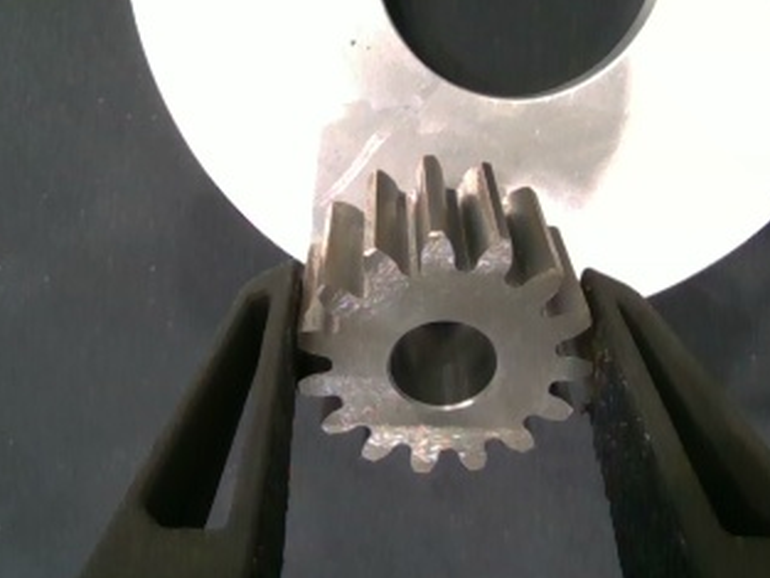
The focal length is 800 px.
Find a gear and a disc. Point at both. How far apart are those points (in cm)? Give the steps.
Gear: pixel (446, 316), depth ≈ 10.7 cm
Disc: pixel (662, 153), depth ≈ 15.3 cm
Difference in the image plane ≈ 5.6 cm
Depth difference = 15.3 − 10.7 = 4.6 cm
Distance = √(difference in the image plane² + depth difference²) = √(5.6² + 4.6²) = 7.2 cm
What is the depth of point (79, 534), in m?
0.191
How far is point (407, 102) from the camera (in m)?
0.149
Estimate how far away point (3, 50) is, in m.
0.152
